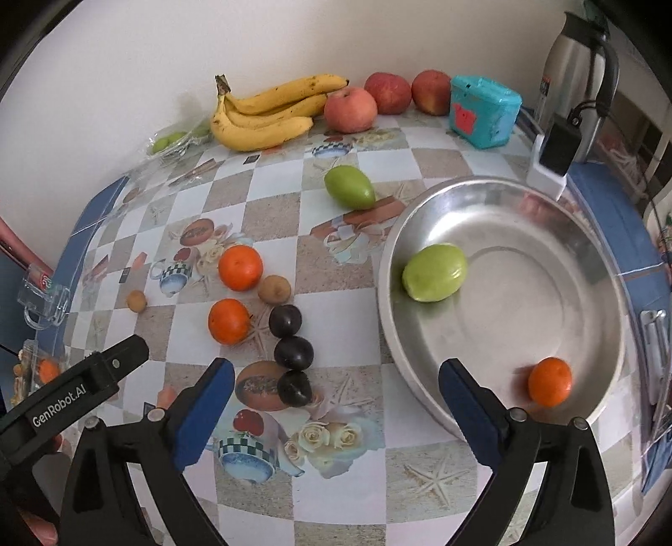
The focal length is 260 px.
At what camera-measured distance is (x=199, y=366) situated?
200mm

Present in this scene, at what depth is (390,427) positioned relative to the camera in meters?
0.158

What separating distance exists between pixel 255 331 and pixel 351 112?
0.286m

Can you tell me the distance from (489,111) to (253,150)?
1.104ft

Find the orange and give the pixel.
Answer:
(549, 381)

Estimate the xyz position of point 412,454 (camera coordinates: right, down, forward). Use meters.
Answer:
(0.054, 0.114, 0.146)

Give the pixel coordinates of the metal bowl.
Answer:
[597, 268]

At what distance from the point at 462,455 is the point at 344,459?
0.085m

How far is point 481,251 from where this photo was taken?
20.5cm

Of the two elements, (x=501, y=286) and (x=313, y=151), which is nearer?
(x=501, y=286)

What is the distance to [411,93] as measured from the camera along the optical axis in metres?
0.301

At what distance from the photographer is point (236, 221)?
0.270 m

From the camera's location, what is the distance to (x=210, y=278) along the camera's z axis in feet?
0.791

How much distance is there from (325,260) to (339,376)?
0.330 ft

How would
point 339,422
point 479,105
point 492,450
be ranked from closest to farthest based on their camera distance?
point 492,450, point 339,422, point 479,105

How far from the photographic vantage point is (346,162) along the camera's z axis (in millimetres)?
281

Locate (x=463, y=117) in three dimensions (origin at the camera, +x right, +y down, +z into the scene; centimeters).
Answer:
(16.9, -22.6, 25.3)

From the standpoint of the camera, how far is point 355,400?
171 mm

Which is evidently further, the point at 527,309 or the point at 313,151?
the point at 313,151
